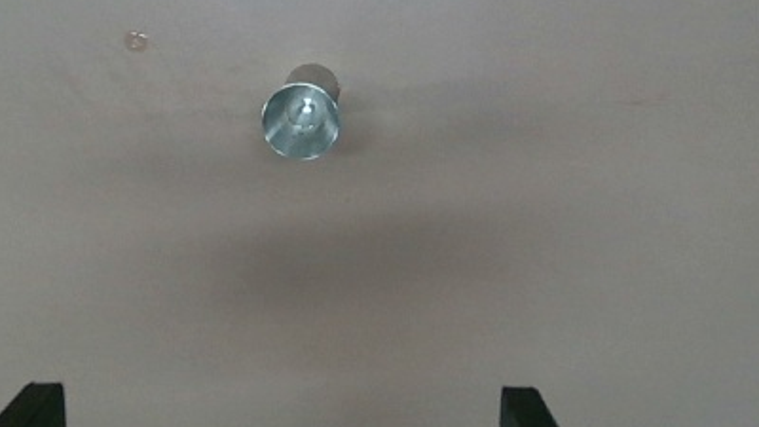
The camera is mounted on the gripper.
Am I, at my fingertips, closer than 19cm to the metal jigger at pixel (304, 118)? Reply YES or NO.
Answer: NO
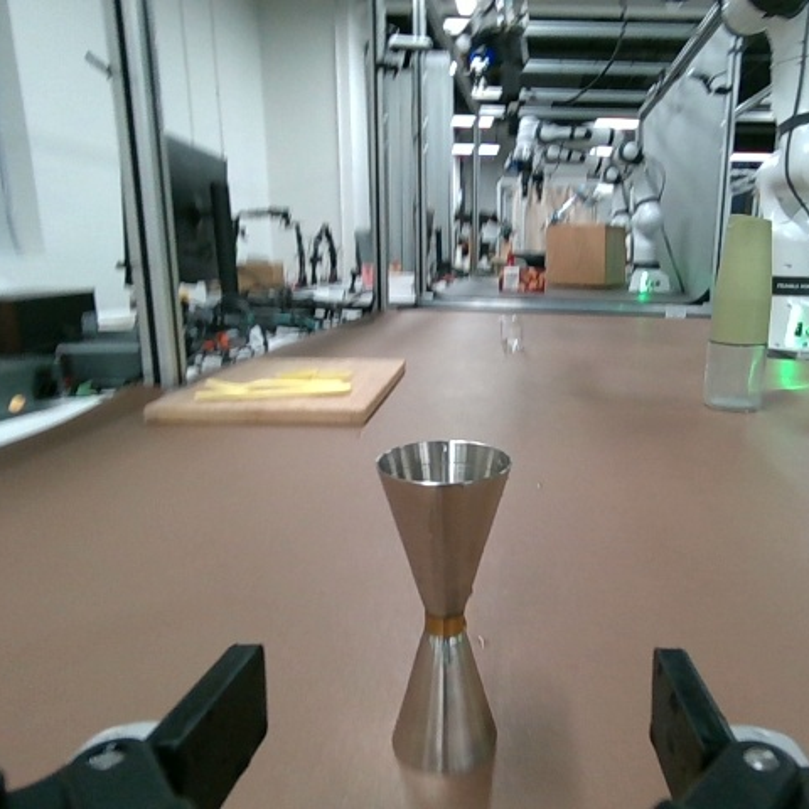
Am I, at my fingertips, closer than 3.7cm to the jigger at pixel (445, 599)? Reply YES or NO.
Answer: NO
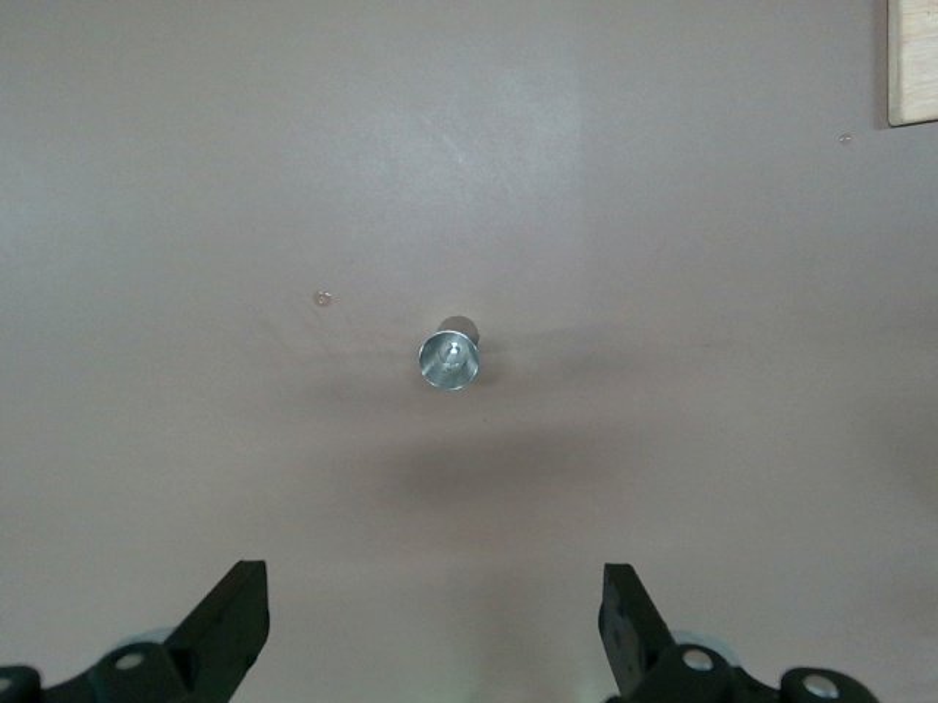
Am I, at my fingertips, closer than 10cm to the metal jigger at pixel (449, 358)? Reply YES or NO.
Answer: NO
